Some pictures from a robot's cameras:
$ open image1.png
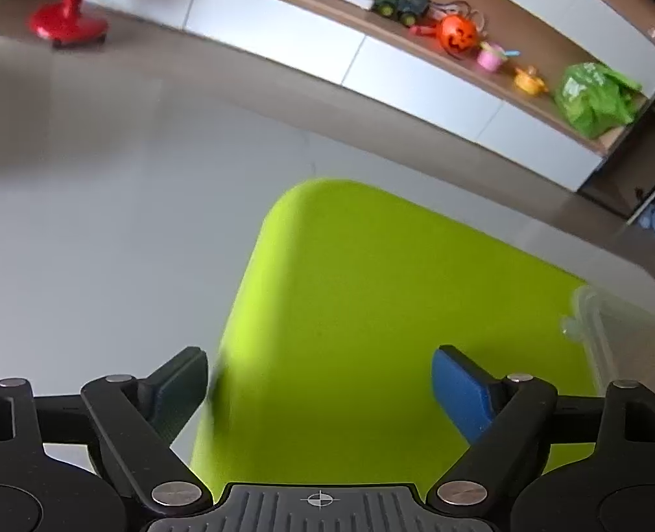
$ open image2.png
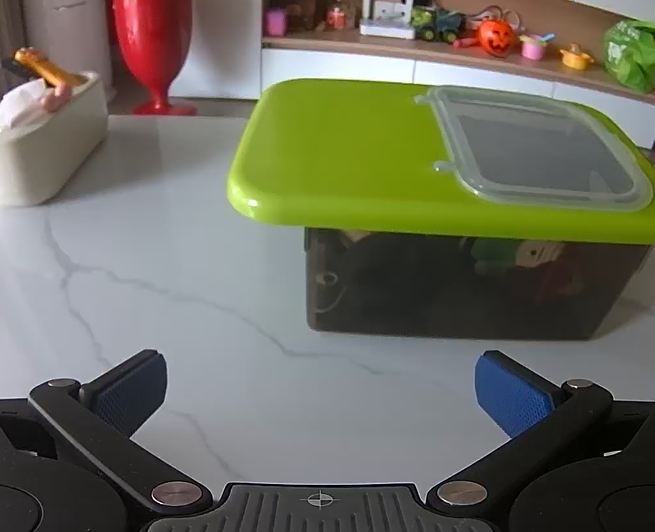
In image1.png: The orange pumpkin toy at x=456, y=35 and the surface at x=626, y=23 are 0.66 meters apart.
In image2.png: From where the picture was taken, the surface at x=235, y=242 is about 0.51 meters away.
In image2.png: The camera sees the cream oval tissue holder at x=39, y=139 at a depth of 0.49 meters.
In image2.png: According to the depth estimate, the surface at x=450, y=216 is 0.29 meters from the camera.
